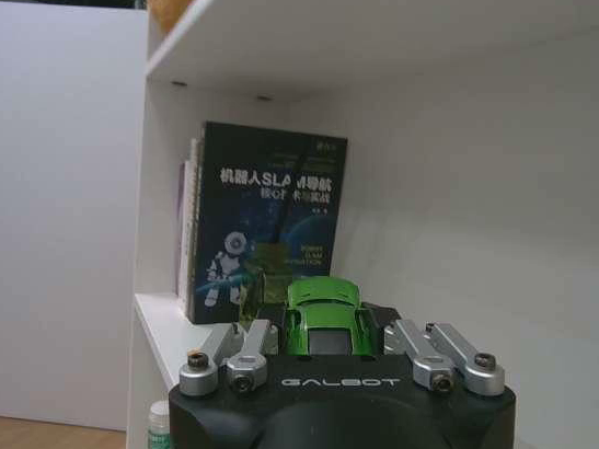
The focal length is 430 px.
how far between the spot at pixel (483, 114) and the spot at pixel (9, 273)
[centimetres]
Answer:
198.4
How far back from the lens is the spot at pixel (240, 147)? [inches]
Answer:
21.3
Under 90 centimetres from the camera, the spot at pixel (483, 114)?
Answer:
yes
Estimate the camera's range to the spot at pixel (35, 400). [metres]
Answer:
1.863
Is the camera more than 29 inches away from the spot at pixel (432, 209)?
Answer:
no
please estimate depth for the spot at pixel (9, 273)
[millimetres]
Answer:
1784
